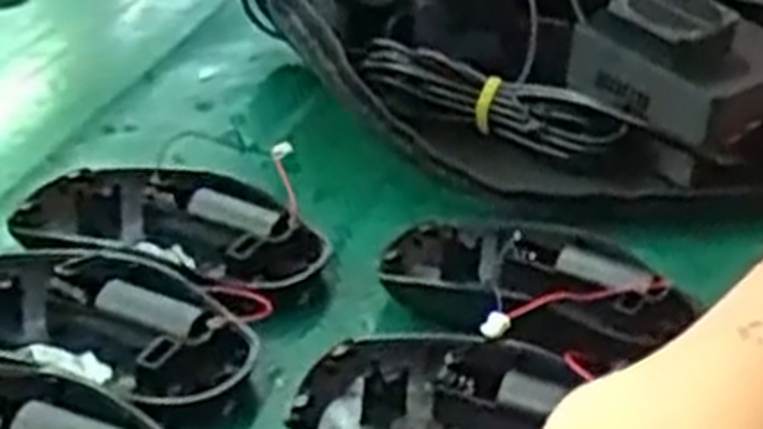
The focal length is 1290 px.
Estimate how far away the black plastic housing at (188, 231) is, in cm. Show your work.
Opposite edges: (29, 195), (330, 257)
Actual size ~ 10.1 cm
Size in the image = sqrt((330 - 29)**2 + (257 - 195)**2) = 307 px
Depth = focal length * actual size / size in the image = 1290 * 10.1 / 307 = 42.4 cm
